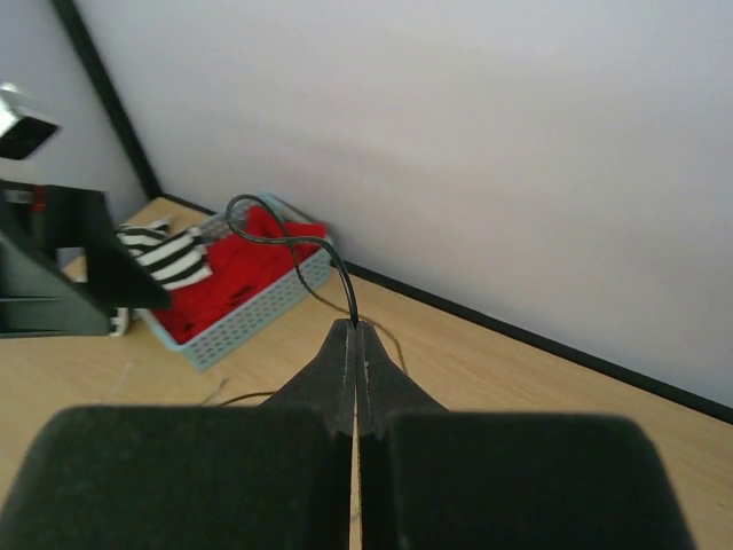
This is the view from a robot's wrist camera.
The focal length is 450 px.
Depth-wise, the striped cloth at [166, 259] exceeds the surface at [126, 300] by 34.4 cm.
From where the picture was taken, the surface at [473, 301] is about 73.0 cm away.
Of the surface at [313, 199] and the surface at [433, 41], nearest the camera position is the surface at [433, 41].
